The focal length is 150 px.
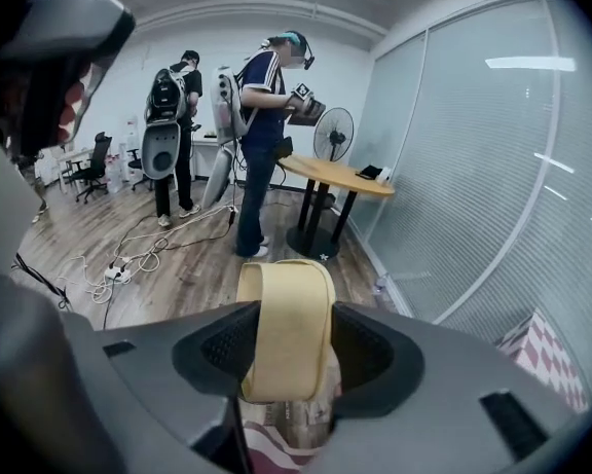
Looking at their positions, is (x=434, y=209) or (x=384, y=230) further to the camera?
(x=384, y=230)

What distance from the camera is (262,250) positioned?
1290mm

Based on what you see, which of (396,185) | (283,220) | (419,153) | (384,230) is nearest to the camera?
(419,153)

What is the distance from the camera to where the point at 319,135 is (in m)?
1.994

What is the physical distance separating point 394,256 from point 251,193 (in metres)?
1.209

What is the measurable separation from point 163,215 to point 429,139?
239.9 centimetres

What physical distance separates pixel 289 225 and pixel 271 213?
31.5 cm

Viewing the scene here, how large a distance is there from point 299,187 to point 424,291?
2336 mm

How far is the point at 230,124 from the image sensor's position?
61.2 cm

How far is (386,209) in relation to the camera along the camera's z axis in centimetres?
130.5

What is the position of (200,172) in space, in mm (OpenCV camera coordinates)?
(-1640, -1092, 2297)

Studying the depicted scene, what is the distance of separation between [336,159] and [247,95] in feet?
6.043

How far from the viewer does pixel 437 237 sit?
2.552ft

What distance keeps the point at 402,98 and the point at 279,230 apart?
6.032ft

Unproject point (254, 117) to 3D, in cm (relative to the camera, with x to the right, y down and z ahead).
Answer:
(-21.4, -60.0, 64.7)

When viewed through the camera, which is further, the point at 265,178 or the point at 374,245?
the point at 374,245

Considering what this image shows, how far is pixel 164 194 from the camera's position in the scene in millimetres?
1220

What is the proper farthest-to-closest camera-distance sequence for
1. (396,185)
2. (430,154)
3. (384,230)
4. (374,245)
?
(374,245), (384,230), (396,185), (430,154)

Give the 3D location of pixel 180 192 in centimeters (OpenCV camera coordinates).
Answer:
(-123.3, -45.4, 139.3)

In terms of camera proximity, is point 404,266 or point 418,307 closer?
point 418,307

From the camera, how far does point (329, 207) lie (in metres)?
2.381

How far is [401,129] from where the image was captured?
41.74 inches

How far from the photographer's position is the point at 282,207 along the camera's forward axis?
6.835 feet
